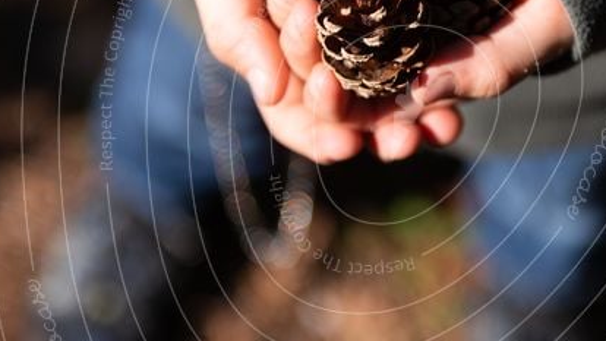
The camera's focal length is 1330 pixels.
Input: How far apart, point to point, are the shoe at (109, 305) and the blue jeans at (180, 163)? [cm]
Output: They're about 10.6cm apart.
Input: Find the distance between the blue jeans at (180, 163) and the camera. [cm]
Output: Around 80.7cm.
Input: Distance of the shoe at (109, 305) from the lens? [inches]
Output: Roughly 32.9in.
